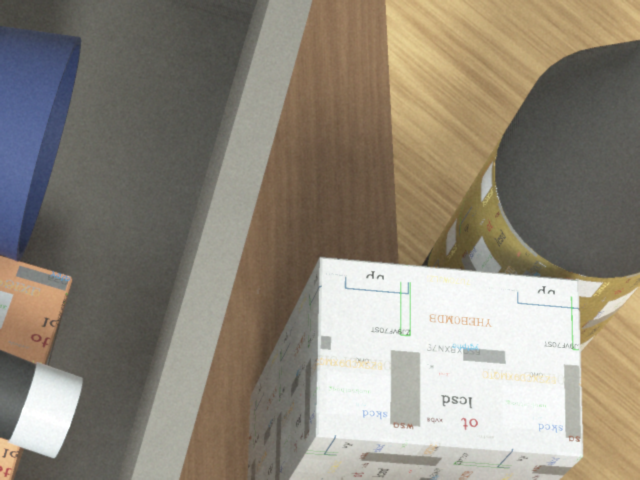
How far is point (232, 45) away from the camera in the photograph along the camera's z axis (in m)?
0.970

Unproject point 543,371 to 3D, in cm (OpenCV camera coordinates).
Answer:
(7.8, 4.6, 76.8)

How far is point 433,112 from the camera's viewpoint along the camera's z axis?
3.216ft

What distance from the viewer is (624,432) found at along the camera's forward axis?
0.939m

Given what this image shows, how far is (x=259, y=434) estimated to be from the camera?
877 millimetres

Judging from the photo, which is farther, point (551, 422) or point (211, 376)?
point (211, 376)

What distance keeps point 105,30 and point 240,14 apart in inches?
2.35

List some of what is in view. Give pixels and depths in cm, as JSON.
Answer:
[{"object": "box", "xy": [421, 378], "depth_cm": 75.8}]

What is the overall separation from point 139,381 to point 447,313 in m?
0.183

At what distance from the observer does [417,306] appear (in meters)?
0.768

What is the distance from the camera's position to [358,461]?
2.527 ft

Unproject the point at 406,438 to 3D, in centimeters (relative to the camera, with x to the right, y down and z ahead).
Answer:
(3.0, 6.8, 74.9)

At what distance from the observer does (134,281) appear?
0.920m

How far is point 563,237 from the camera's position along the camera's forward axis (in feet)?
2.544

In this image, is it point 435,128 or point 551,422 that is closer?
point 551,422

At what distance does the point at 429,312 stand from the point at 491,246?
63mm

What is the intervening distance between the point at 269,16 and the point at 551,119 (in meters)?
0.106

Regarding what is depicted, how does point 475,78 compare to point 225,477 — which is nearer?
point 225,477
